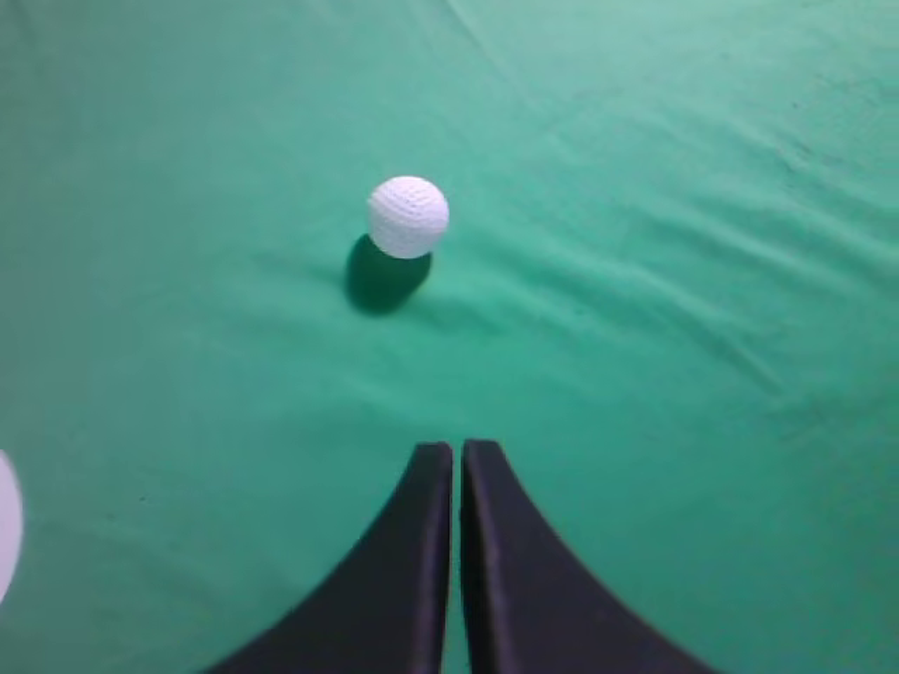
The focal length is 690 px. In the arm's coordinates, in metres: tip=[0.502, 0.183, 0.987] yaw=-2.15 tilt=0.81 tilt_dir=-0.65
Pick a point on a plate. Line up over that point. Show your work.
Plate: at (6, 528)
Going straight down, the gripper lands at: (420, 577)
Offset right in the image ≈ -0.162 m
Offset up in the image ≈ 0.014 m
Image right, in the arm's axes = (cos(yaw), sin(yaw)) = (cos(-2.15), sin(-2.15)) = (-0.547, -0.837)
Image up, in the arm's axes = (-sin(yaw), cos(yaw)) = (0.837, -0.547)
Move = offset right * image right + offset up * image up = -0.162 * (-0.547, -0.837) + 0.014 * (0.837, -0.547) = (0.100, 0.128) m
Target = tip + move = (0.502, 0.183) + (0.100, 0.128) = (0.602, 0.311) m
Distance to move = sqrt(0.100^2 + 0.128^2) = 0.162 m
Lined up before the move (within 0.02 m)? 0.162 >= 0.02, so no
